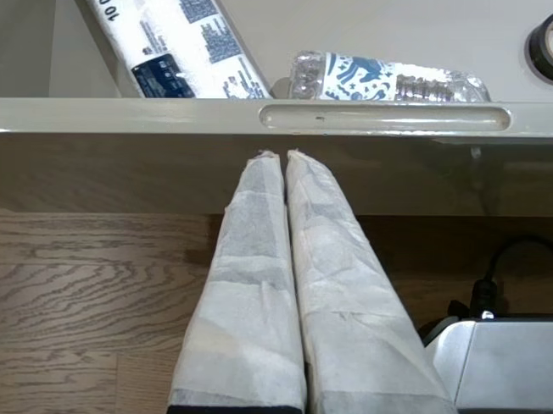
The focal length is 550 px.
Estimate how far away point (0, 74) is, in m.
0.379
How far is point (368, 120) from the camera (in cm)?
25.9
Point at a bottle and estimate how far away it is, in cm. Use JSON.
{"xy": [332, 76], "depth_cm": 41.4}
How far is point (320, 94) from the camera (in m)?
0.414
